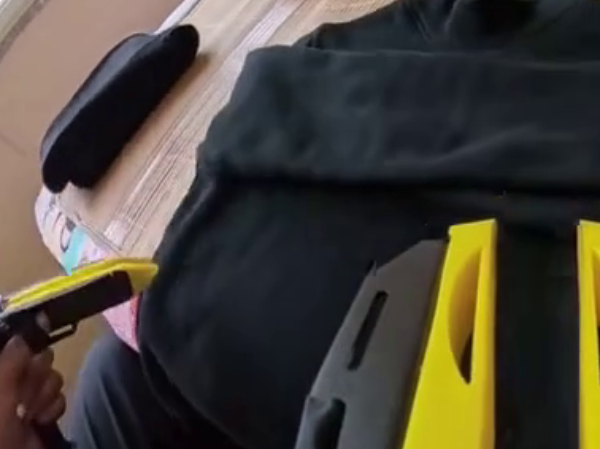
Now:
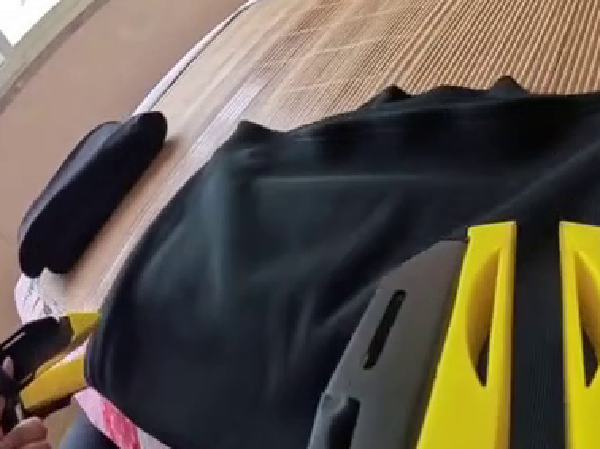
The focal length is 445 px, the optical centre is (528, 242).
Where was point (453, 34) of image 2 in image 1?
out of view
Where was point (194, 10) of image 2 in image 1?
out of view
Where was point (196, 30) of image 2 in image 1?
out of view
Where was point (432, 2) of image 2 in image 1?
out of view
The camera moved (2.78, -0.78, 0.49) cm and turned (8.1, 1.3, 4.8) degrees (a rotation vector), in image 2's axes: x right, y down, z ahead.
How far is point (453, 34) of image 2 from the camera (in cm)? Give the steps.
Match in image 1: out of view, so can't triangulate
Depth by eye ~ 49.7 cm
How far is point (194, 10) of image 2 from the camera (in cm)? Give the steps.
Match in image 1: out of view, so can't triangulate
Depth by eye ~ 114.4 cm
